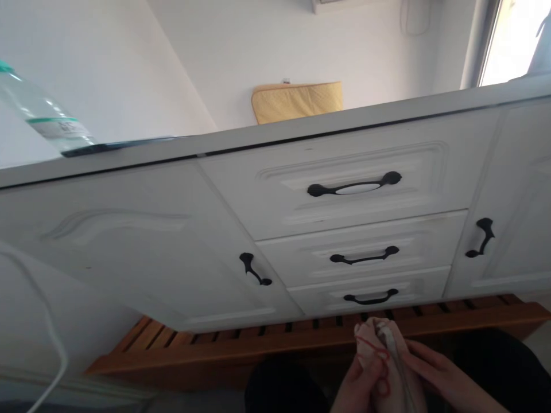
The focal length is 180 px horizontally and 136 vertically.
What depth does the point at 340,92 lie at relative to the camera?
1677 mm

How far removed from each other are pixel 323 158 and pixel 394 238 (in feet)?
0.81

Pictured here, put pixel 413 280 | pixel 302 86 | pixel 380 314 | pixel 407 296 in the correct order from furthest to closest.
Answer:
pixel 302 86 → pixel 380 314 → pixel 407 296 → pixel 413 280

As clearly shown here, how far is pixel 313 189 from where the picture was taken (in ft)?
0.83

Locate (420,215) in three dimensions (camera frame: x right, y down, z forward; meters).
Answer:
(0.249, 0.022, 0.258)

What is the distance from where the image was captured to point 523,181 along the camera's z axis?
193 mm

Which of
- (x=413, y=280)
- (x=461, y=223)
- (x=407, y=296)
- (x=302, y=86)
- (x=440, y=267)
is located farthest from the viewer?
(x=302, y=86)

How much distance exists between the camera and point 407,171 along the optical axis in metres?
0.21

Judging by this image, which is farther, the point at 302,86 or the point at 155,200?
the point at 302,86

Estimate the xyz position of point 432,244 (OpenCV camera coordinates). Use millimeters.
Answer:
(317, 105, 296)

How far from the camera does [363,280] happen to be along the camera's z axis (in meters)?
0.40

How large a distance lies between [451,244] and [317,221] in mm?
300

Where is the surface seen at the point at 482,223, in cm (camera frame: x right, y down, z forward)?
(37.8, 4.5, 24.3)

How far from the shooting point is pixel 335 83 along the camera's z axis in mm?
1605

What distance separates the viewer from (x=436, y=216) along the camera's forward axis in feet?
0.84

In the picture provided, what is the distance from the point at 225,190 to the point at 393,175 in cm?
24.6

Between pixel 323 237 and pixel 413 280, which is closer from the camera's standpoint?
pixel 323 237

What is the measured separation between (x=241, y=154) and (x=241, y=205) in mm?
106

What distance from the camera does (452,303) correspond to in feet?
1.48

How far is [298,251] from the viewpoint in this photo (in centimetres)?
36.1

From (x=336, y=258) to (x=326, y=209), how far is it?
6.09 inches

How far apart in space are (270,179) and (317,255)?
0.755 feet
